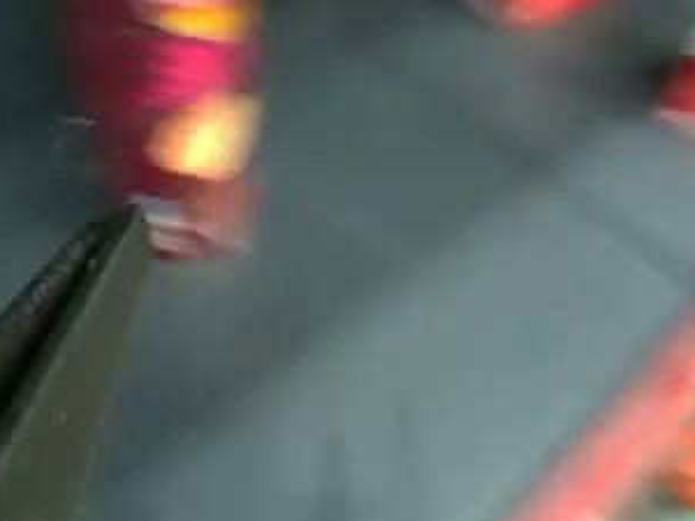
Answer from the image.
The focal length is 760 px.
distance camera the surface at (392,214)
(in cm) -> approx. 41.1 centimetres
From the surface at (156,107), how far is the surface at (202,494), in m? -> approx. 0.158 metres
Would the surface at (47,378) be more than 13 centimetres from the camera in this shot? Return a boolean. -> false
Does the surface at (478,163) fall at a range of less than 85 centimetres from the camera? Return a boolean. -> true
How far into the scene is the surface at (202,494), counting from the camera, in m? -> approx. 0.314 metres
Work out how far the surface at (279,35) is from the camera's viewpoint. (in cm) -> approx. 45.8 centimetres
